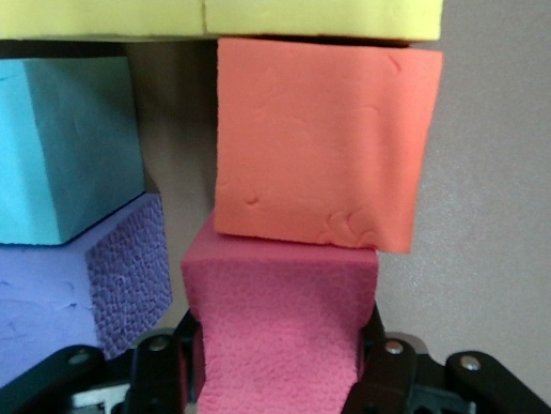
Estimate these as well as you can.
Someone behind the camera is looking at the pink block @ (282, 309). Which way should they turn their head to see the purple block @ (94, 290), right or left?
Left.
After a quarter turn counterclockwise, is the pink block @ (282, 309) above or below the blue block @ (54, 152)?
Above.
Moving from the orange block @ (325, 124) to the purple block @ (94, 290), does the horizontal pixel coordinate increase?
No.
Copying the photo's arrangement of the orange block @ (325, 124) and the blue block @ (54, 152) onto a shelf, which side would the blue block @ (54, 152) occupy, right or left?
Left.
